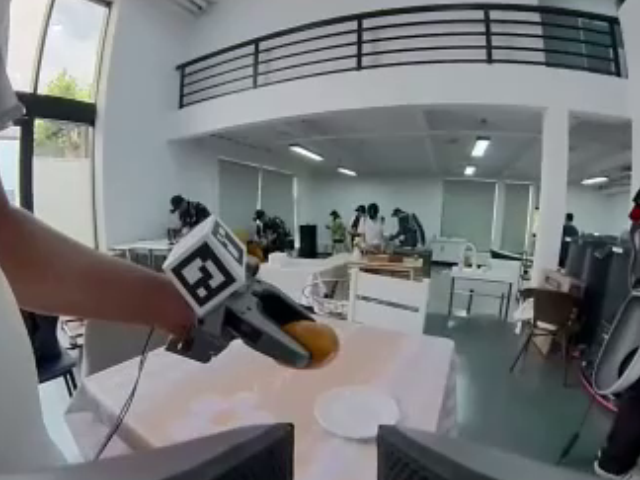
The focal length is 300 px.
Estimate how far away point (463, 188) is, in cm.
578.5
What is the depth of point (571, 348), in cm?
215.6
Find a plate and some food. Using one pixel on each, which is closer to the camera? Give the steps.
Plate: pixel (358, 413), depth: about 51.4 cm
Food: pixel (315, 342), depth: about 35.9 cm
Comparison: 35.9 < 51.4
Closer to the camera: food
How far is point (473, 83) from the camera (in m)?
2.73
